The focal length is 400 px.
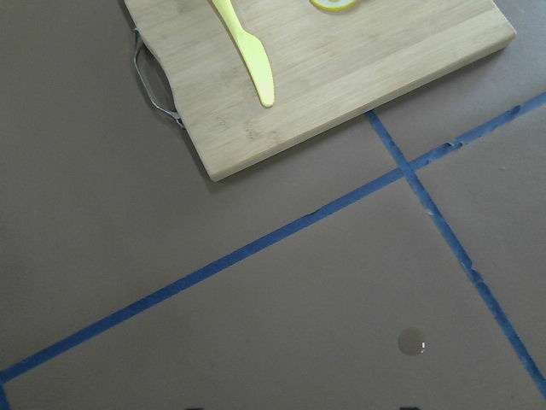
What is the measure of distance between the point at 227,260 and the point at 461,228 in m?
0.211

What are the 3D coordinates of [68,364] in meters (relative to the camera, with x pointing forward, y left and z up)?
(0.332, 0.172, -0.132)

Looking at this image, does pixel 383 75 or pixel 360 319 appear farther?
pixel 383 75

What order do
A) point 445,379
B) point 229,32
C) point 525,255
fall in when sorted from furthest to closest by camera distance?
point 229,32, point 525,255, point 445,379

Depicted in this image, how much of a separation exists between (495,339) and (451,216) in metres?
0.109

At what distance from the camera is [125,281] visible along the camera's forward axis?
1.140ft

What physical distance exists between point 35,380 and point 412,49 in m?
0.448

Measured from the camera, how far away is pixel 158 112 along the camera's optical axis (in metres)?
0.385

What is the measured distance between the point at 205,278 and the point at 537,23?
0.421 m

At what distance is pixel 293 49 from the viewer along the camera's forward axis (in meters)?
0.379

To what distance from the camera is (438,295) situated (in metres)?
0.342

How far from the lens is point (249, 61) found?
1.226 feet

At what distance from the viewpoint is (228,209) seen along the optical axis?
36.1 centimetres

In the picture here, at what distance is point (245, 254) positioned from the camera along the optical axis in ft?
1.152

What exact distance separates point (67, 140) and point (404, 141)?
1.053ft

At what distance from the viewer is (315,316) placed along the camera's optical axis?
33.8cm

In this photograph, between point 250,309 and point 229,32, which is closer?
point 250,309

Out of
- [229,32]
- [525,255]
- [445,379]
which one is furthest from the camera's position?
[229,32]

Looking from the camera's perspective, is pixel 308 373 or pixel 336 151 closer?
pixel 308 373

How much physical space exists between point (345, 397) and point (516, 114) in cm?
30.7

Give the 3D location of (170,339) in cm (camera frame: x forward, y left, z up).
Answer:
(33.6, 8.7, -11.2)

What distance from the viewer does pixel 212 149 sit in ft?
1.169

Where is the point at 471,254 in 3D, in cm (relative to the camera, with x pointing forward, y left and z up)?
(35.0, -17.5, -4.2)
